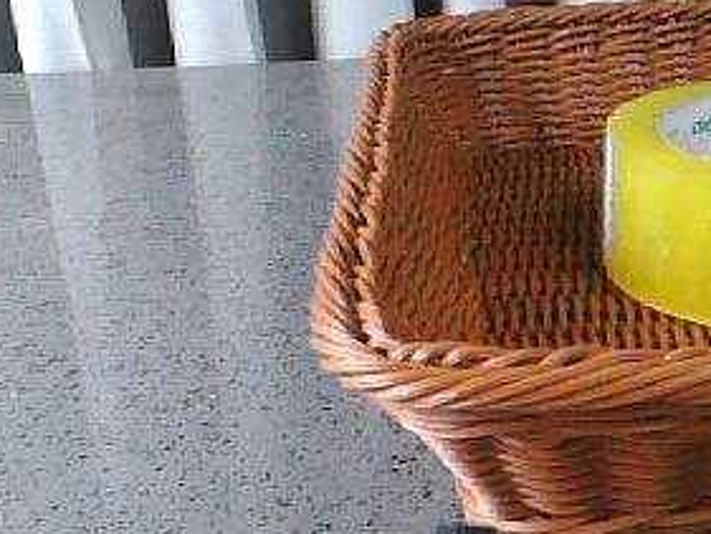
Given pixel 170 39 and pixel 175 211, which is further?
pixel 170 39

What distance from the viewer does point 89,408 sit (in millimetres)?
394

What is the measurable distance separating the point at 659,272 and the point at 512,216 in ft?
0.330

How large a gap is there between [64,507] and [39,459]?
0.097ft

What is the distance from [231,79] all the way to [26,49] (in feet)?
0.473

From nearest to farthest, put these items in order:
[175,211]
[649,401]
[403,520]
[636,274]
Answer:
[649,401]
[403,520]
[636,274]
[175,211]

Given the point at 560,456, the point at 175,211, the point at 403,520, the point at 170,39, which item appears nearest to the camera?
the point at 560,456

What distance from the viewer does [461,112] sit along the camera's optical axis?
541 millimetres

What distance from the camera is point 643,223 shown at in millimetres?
385

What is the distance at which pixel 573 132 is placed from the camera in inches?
21.35

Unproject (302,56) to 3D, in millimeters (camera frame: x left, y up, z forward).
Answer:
(33, 134, 801)

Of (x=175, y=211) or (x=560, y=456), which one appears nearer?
(x=560, y=456)

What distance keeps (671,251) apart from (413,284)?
89 mm

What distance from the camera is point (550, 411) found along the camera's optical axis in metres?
0.252

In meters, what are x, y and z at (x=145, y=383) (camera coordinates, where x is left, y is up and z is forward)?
(0.067, -0.038, 0.406)

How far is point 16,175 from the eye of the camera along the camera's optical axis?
0.608 metres

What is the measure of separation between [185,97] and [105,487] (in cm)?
38.8

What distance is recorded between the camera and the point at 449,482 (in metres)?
0.337

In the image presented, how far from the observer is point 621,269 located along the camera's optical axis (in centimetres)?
40.6

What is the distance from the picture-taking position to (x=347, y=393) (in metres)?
0.385

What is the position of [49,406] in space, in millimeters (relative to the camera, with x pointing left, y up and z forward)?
(96, -44, 399)

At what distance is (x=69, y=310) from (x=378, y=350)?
22.5 centimetres

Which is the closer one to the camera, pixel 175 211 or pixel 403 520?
pixel 403 520
